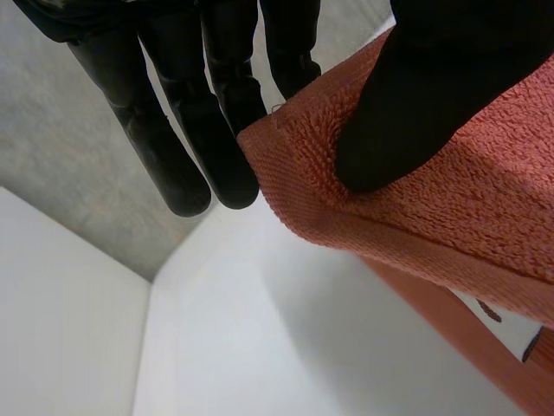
In camera coordinates, point (78, 231) has a depth of 52.8 centimeters.
Checking point (234, 328) against point (54, 185), the farther from the camera turns out to be point (54, 185).
Seen from the camera, point (377, 368) lies at a depth of 16.8 centimeters.
Point (215, 295) sits 35.7 centimeters from the camera.
